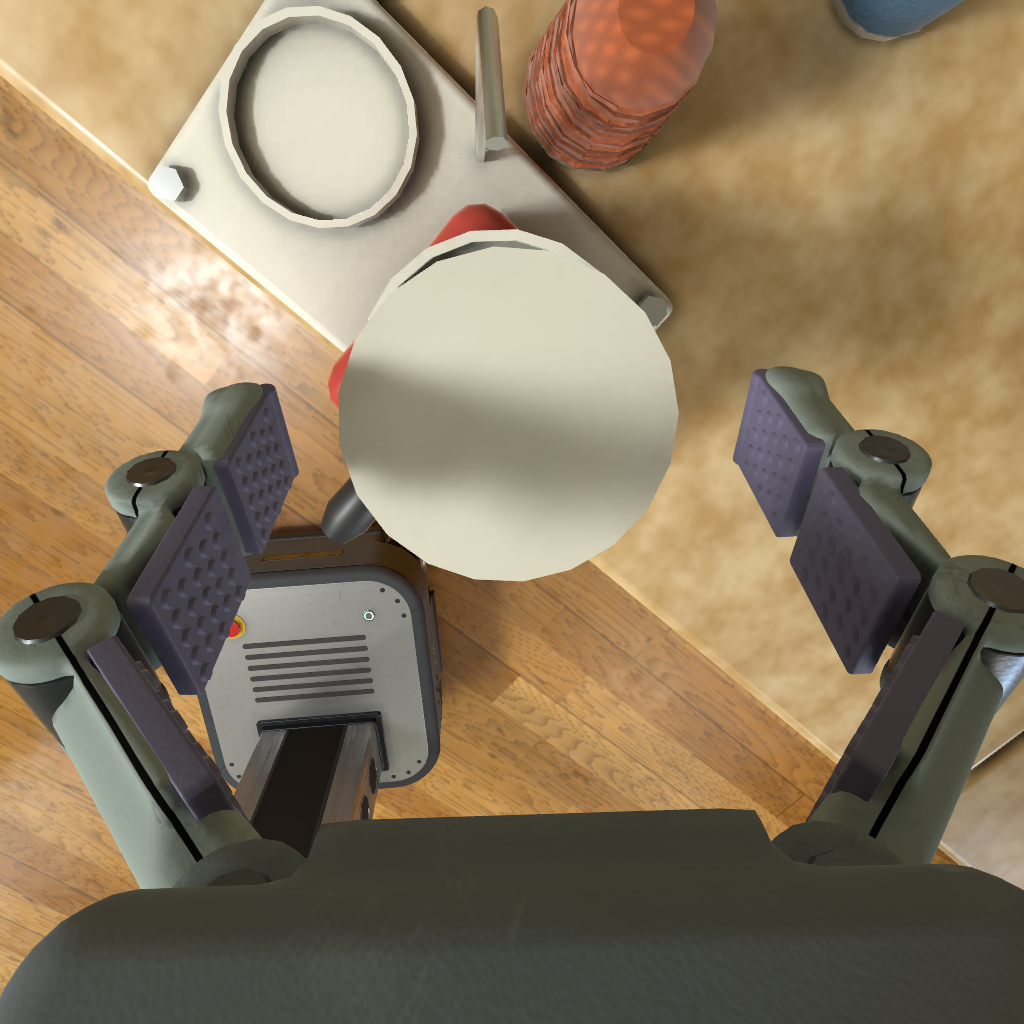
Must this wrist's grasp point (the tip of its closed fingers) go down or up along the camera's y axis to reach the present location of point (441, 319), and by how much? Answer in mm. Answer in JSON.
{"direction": "up", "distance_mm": 26}

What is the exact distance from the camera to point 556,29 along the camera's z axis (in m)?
0.22

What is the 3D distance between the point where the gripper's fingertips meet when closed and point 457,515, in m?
0.03

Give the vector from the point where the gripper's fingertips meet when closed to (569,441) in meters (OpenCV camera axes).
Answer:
(0.013, 0.000, 0.019)

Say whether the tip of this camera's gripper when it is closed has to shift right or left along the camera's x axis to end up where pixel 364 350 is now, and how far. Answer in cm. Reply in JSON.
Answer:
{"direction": "left", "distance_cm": 3.4}

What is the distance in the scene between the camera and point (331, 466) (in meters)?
1.28

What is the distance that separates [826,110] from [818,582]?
281mm

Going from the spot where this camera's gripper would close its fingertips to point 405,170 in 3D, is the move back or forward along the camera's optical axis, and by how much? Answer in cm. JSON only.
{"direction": "forward", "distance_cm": 13.5}

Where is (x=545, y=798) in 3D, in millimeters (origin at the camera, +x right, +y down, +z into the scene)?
(81, 692, 1607)

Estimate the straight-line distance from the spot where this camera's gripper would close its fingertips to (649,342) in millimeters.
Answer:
39

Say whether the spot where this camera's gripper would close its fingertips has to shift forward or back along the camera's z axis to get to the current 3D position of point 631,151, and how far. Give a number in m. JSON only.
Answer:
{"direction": "forward", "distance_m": 0.129}

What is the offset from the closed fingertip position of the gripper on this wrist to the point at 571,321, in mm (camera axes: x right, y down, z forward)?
(13, -26, 9)

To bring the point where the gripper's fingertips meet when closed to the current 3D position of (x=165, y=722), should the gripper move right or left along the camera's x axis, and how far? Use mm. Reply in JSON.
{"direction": "left", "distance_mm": 40}

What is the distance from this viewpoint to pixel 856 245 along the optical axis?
318 mm

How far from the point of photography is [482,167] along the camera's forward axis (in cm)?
28.5

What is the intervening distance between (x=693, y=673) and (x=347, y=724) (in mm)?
771

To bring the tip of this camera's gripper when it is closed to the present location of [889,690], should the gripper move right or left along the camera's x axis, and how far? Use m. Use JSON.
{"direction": "right", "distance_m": 0.043}

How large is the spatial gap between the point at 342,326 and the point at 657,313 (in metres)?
0.14

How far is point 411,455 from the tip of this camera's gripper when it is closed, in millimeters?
31

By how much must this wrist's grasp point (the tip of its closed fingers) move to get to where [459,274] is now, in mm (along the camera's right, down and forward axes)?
(-12, -35, 4)
